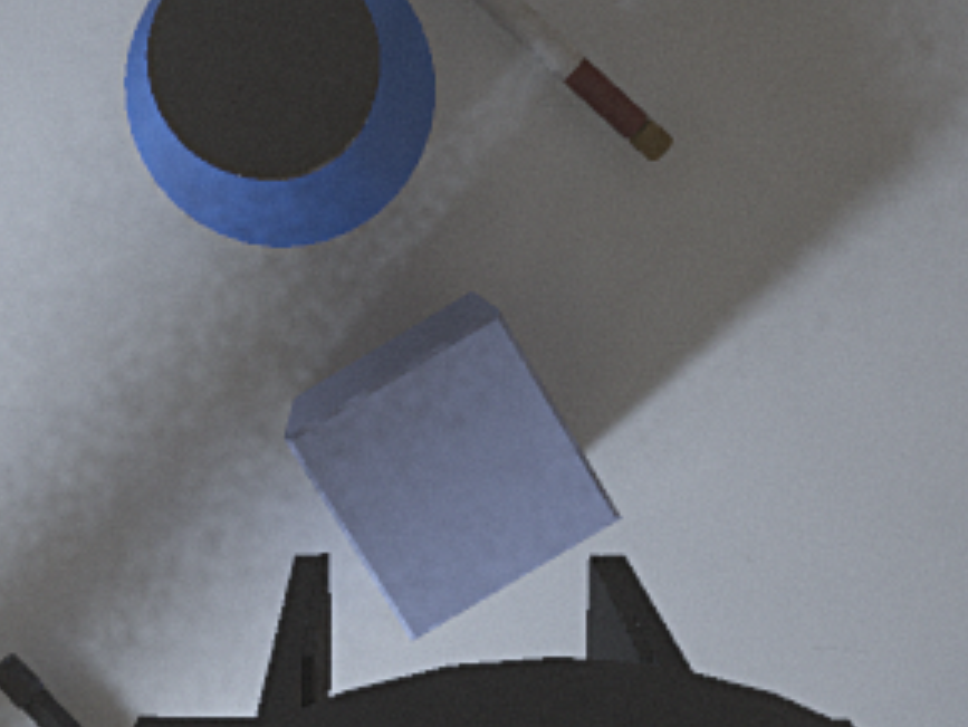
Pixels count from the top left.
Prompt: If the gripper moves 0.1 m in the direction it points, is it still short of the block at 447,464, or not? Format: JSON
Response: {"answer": false}

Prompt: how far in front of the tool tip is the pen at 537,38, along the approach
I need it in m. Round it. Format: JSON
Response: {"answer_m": 0.12}

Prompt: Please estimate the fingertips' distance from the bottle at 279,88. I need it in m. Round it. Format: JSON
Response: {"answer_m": 0.08}

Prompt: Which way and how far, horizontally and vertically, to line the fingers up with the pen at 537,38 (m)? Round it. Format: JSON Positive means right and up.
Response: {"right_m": 0.02, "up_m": 0.09}

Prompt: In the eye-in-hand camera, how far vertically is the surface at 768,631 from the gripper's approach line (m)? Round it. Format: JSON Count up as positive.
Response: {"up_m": -0.06}

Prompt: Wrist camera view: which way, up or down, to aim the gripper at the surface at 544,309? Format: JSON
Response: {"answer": "up"}

